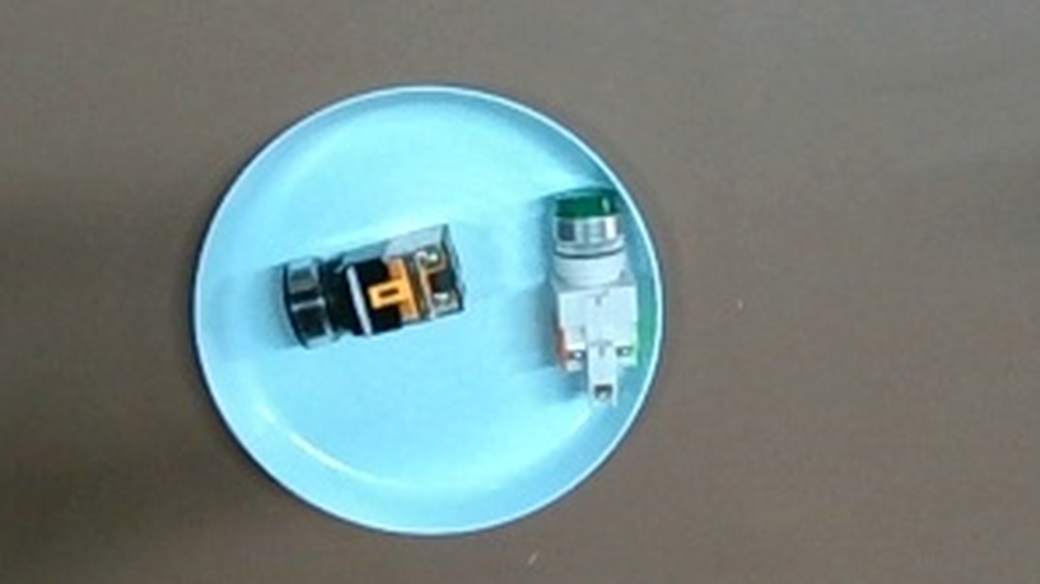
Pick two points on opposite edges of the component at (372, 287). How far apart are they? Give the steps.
Real span ≈ 6.8 cm
Opposite edges: (285, 309), (455, 268)
Span in the image = sqrt((455 - 285)^2 + (309 - 268)^2) = 175 px
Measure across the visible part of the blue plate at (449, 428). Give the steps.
Real span ≈ 18.3 cm
Opposite edges: (428, 89), (428, 533)
Span in the image = 533 - 89 = 444 px
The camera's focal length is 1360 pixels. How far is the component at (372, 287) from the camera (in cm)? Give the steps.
Distance = focal length * real span / span in the image = 1360 * 6.8 / 175 = 52.8 cm
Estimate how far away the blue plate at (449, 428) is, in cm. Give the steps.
Distance = focal length * real span / span in the image = 1360 * 18.3 / 444 = 56.1 cm
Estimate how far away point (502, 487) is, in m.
0.56
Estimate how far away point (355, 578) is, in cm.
58.4
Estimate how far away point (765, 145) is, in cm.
54.1
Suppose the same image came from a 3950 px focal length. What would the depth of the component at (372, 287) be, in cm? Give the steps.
Distance = focal length * real span / span in the image = 3950 * 6.8 / 175 = 153.5 cm
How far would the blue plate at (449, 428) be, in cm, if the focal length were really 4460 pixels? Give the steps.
Distance = focal length * real span / span in the image = 4460 * 18.3 / 444 = 183.8 cm
